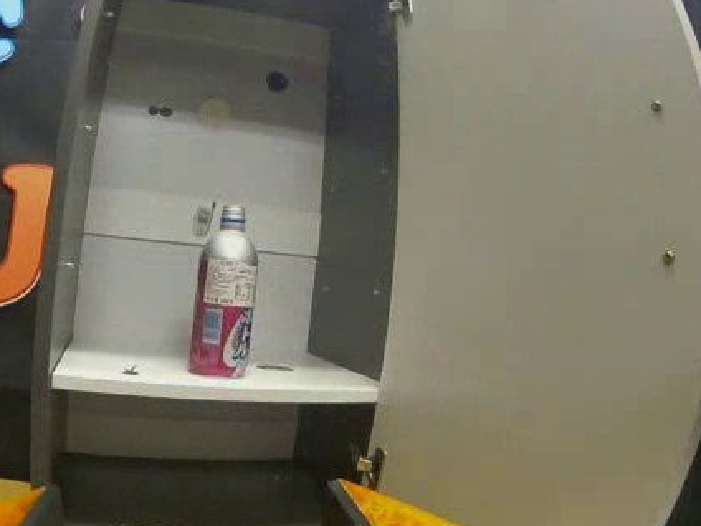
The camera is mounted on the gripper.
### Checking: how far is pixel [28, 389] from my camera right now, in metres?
About 0.725 metres from the camera.

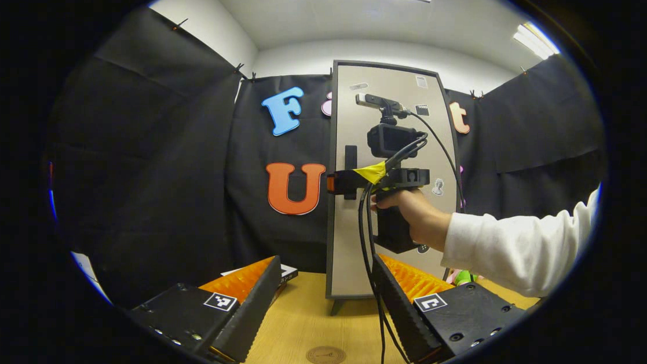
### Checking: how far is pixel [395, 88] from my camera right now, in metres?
About 0.467 metres from the camera.

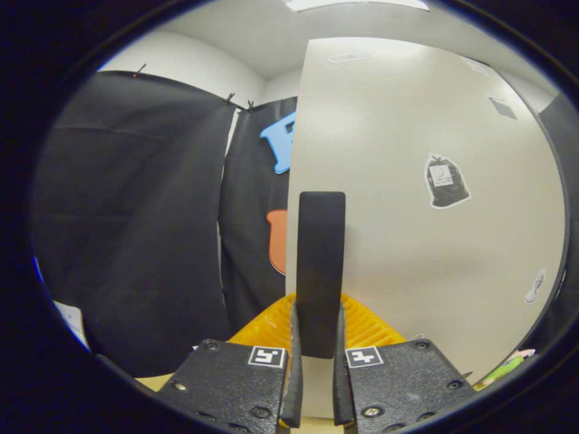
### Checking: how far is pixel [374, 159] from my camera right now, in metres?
About 0.134 metres from the camera.

